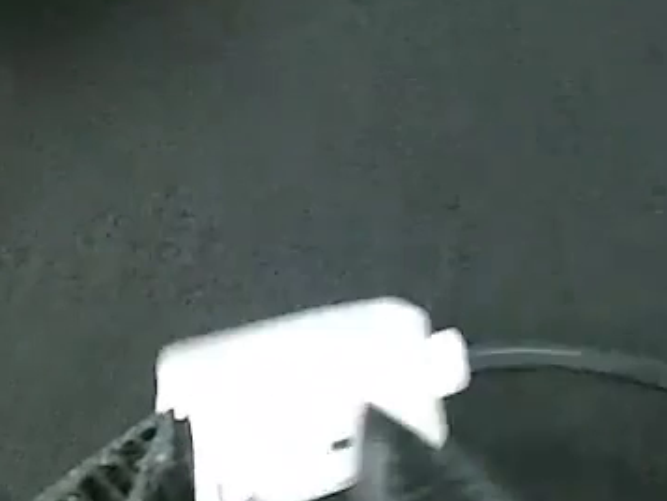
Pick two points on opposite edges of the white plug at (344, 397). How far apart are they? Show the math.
True span ~ 4.7 cm
Opposite edges: (192, 446), (467, 359)
Span in the image = sqrt((467 - 192)**2 + (446 - 359)**2) = 288 px
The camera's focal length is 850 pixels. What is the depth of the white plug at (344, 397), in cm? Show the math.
Distance = focal length * true span / span in the image = 850 * 4.7 / 288 = 13.9 cm
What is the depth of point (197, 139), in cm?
21.4
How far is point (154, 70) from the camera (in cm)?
21.8
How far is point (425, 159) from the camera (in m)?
0.217
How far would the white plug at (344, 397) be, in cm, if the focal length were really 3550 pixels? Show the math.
Distance = focal length * true span / span in the image = 3550 * 4.7 / 288 = 57.9 cm
